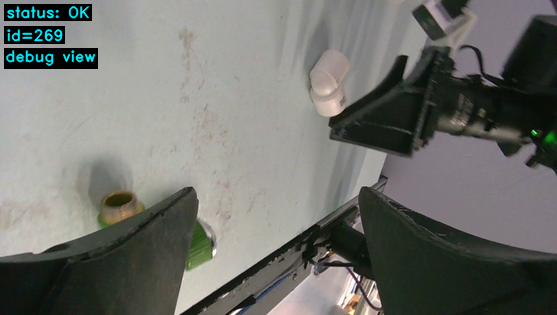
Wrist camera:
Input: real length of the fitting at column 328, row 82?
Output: 75 millimeters
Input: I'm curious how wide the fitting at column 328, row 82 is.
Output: 37 millimeters
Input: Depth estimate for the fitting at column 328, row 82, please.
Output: 309 millimeters
